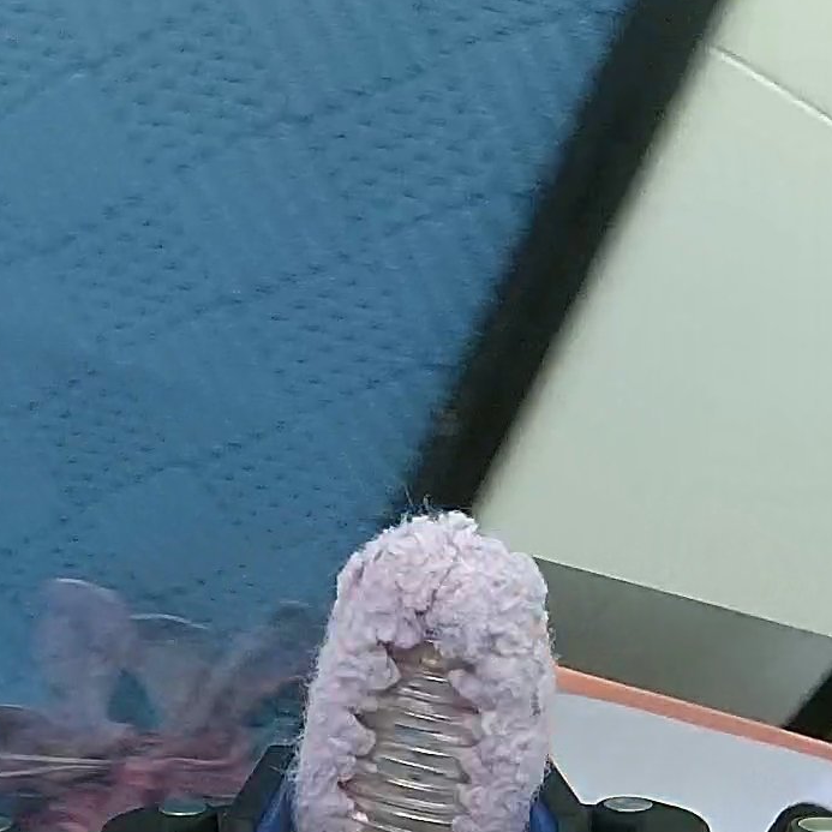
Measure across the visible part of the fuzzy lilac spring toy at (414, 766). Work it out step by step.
Physical size ≈ 3.3 cm
Edge pixels: (299, 749), (539, 786)
Size in pixels = √((539 - 299)² + (786 - 749)²) = 243 px
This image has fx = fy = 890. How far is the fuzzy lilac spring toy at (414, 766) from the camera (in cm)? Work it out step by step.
Distance from the camera = focal length · physical size / size in pixels = 890 · 3.3 / 243 = 12.1 cm
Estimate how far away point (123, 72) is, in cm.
33.3
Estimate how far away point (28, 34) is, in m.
0.32
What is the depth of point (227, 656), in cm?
47.3
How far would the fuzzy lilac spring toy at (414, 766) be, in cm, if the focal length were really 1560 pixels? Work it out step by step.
Distance from the camera = focal length · physical size / size in pixels = 1560 · 3.3 / 243 = 21.2 cm
